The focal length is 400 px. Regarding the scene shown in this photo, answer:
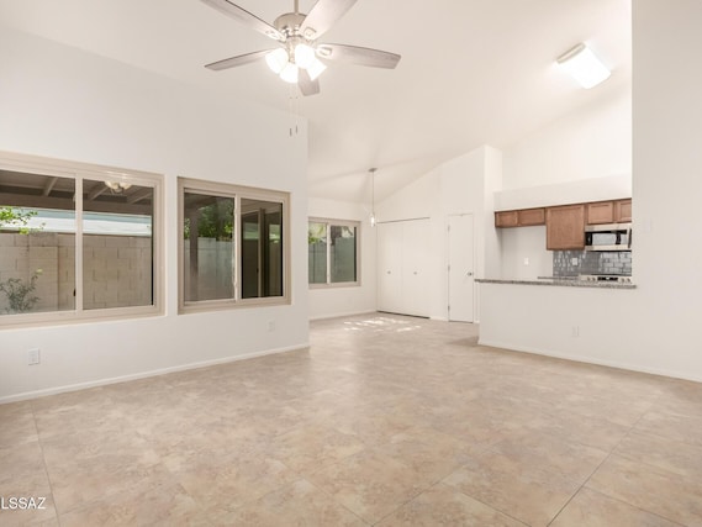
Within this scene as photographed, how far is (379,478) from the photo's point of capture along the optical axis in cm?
213

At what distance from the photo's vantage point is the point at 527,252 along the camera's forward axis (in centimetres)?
730

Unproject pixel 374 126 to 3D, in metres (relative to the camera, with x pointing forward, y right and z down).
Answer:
(5.82, 0.34, -2.01)

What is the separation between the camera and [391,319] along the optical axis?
8098 millimetres

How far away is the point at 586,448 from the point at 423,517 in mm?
1320

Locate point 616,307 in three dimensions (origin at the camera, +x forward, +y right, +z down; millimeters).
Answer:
(4414, 2867, 481)

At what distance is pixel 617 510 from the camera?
6.19 feet

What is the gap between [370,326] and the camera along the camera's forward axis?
714cm

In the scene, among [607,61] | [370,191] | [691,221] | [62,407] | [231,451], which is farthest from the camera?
[370,191]

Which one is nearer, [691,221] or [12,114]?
[12,114]

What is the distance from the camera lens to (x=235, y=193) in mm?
4721

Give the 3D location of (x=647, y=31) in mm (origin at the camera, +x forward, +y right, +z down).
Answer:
(4193, 3031, -2381)

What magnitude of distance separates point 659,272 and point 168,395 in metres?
4.90

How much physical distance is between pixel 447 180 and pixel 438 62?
11.1ft

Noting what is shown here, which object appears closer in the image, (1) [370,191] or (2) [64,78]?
(2) [64,78]

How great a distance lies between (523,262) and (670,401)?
418 cm

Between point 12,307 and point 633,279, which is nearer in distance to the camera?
point 12,307

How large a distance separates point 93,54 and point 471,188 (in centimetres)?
607

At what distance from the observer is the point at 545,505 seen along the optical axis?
1.91m

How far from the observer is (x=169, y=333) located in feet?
13.5

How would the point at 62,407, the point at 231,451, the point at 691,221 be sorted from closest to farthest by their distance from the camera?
the point at 231,451 < the point at 62,407 < the point at 691,221

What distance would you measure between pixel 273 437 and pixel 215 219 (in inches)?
112

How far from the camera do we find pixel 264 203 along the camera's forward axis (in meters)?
5.09
